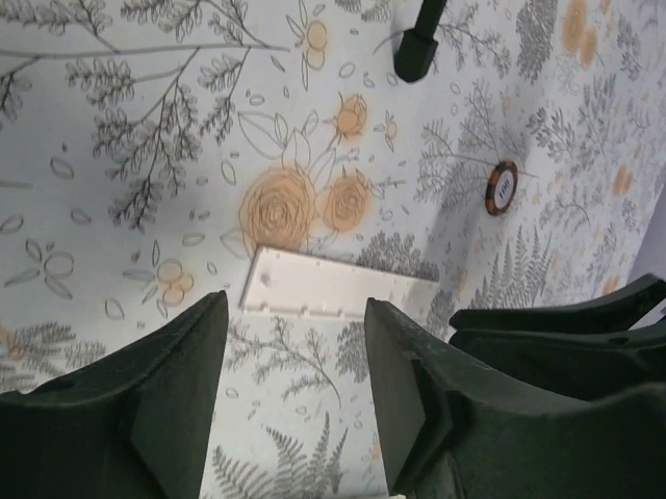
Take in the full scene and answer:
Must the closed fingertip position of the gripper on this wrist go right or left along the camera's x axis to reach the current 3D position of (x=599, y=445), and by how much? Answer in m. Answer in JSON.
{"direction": "right", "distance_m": 0.036}

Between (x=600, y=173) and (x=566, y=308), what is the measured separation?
26.5 centimetres

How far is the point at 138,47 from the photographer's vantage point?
0.130 meters

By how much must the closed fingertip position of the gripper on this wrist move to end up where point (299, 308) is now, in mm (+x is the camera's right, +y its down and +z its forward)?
(-4, 7, 62)

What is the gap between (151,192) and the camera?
0.145m

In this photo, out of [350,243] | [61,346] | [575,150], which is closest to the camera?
[61,346]

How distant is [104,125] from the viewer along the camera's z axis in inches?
5.08

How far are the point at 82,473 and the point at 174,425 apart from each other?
32 millimetres

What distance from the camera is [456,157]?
271mm

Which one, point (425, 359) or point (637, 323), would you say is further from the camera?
point (637, 323)

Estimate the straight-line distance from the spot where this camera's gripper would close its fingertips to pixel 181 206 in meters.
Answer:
0.055

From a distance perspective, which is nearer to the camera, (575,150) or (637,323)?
(637,323)

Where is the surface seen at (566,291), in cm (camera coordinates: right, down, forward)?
(25.7, 4.7, 50.7)

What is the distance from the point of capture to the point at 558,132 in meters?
0.369

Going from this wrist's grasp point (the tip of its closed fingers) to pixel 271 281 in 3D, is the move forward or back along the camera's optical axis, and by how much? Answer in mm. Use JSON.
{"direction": "forward", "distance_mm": 44}

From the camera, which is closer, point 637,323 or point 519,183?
point 637,323

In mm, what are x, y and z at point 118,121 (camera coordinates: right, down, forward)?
(-65, -39, 132)

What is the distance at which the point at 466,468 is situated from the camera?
2.58 inches

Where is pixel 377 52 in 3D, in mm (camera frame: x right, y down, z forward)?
(19, -88, 201)

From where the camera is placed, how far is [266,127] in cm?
17.1

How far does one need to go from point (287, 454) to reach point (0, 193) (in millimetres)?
186

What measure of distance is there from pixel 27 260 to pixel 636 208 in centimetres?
71.1

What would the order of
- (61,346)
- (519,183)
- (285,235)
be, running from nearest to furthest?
(61,346)
(285,235)
(519,183)

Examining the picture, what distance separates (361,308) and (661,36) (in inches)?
19.08

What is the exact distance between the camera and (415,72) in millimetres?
207

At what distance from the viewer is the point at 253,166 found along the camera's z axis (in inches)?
6.73

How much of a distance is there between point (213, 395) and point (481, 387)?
0.077 metres
